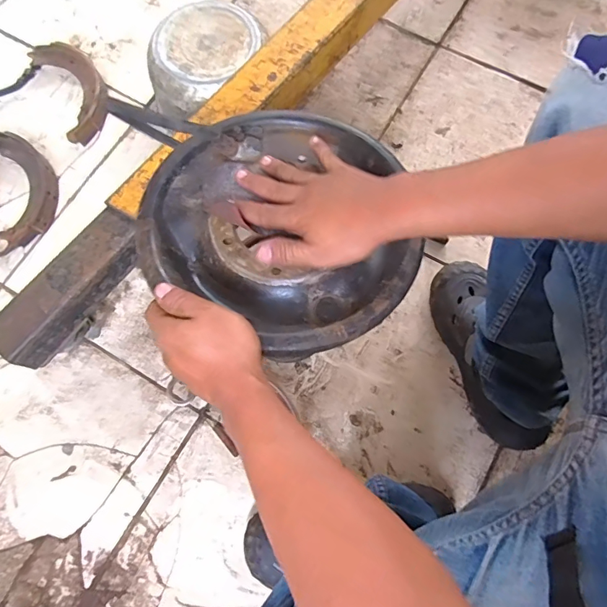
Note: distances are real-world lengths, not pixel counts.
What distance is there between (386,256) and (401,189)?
0.261 feet

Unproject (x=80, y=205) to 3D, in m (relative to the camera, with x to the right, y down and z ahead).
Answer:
(-0.389, -0.170, 0.798)

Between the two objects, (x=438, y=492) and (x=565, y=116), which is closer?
(x=565, y=116)

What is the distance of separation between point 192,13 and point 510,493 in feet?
2.64

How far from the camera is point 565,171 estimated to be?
0.30 metres

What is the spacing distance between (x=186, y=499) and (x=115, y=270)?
13.49 inches

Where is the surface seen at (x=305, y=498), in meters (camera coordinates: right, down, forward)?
(0.001, 0.113, 0.264)

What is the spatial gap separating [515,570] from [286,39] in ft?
2.30

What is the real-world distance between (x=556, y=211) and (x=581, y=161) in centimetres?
3.6

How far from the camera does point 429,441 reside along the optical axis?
0.67m

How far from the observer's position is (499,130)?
0.83 m

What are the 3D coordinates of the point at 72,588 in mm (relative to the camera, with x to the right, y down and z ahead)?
(-321, 397, 636)

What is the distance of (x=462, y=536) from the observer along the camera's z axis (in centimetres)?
32.3

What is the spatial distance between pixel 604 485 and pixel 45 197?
32.57 inches

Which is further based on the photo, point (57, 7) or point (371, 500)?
point (57, 7)

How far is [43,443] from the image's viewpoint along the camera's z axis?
2.242 ft

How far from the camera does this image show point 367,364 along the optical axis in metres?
0.71

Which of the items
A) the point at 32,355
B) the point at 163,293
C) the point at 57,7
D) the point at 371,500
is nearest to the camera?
the point at 371,500

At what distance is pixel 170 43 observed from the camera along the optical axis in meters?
0.72

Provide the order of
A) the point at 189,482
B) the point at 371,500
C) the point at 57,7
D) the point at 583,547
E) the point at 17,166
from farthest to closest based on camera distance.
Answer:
the point at 57,7 > the point at 17,166 > the point at 189,482 > the point at 583,547 > the point at 371,500

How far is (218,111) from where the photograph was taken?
2.119 feet

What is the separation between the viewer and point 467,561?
30.2 centimetres
